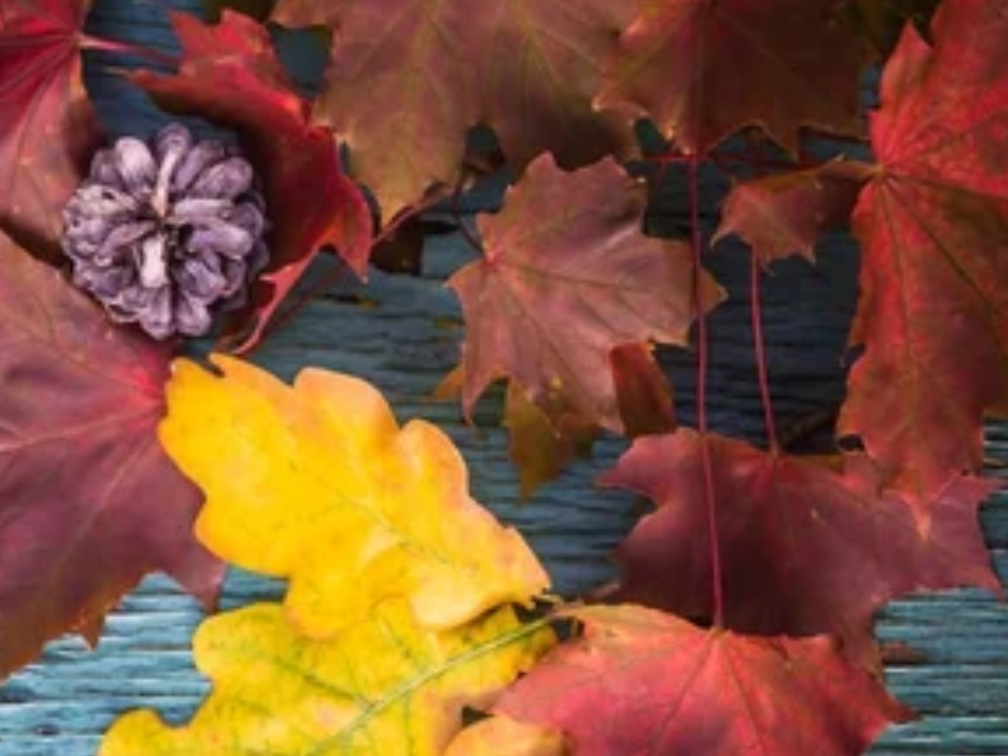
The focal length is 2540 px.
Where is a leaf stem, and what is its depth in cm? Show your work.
Position in the image: (701, 393)
Edges: (691, 155), (719, 628)
Size in pixels = √((719 − 691)² + (628 − 155)²) = 474 px
Real size ≈ 8.0 cm
Distance = focal length × real size / size in pixels = 2540 × 8.0 / 474 = 42.9 cm
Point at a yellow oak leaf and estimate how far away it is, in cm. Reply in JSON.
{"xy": [330, 736], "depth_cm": 44.5}
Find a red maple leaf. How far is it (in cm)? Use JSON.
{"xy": [26, 453], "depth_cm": 44.0}
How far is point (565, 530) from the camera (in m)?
0.47
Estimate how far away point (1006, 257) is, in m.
0.40
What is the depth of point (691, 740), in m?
0.42
